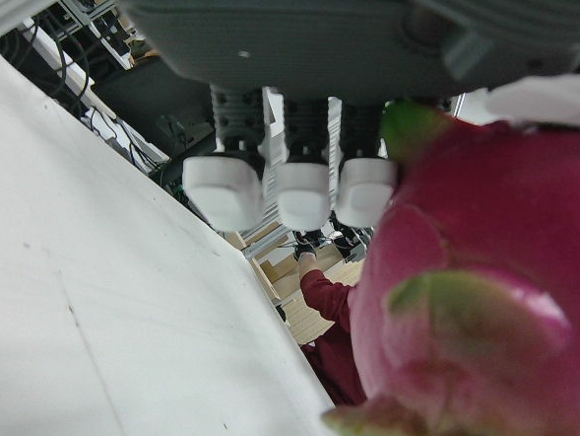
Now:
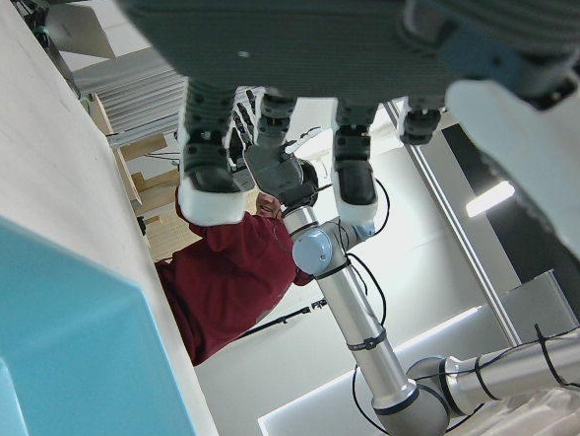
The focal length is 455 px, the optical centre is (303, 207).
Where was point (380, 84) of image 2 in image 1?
on the gripper
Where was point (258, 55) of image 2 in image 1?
on the gripper
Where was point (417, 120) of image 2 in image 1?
moved
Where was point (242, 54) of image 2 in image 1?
on the gripper
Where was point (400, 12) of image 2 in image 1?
on the gripper
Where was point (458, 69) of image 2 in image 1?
on the gripper
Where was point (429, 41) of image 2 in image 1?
on the gripper
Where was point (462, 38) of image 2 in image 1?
on the gripper
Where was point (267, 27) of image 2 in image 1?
on the gripper
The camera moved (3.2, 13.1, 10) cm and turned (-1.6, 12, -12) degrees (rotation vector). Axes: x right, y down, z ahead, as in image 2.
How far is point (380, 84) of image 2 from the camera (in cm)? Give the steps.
In image 1: it moves with the camera, so can't triangulate
Depth ≈ 9.3 cm
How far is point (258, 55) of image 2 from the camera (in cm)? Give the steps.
In image 1: it moves with the camera, so can't triangulate
Depth ≈ 8.5 cm
